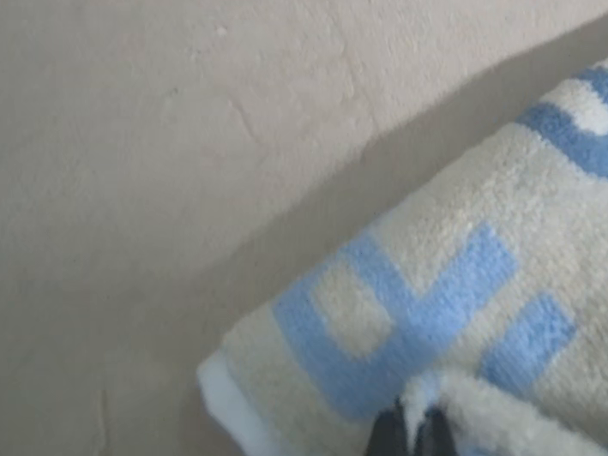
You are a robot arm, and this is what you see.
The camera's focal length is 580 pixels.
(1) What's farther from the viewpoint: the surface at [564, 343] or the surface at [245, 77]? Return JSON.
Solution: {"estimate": "surface at [245, 77]"}
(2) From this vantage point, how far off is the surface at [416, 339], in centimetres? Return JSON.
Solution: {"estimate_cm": 10.7}
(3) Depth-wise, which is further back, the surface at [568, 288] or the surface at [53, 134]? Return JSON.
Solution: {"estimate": "surface at [53, 134]"}
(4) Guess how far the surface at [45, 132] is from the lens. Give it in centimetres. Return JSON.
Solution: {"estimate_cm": 14.0}
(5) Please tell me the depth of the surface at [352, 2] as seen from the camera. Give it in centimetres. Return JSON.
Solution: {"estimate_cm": 13.3}
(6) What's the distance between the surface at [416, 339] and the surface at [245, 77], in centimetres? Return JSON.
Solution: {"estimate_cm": 6.8}
